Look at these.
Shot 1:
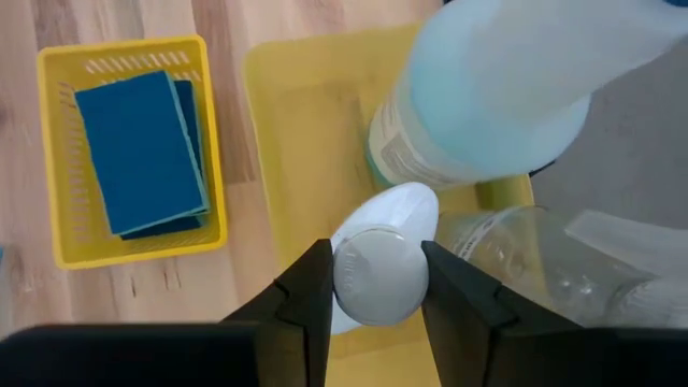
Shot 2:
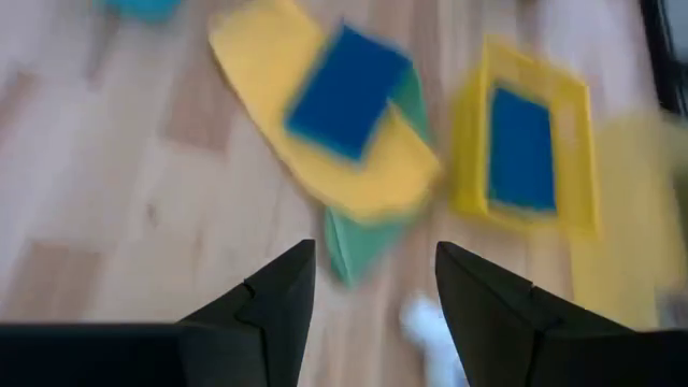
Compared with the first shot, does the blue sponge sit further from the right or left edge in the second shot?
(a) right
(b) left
b
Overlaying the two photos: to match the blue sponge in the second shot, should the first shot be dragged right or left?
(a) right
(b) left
a
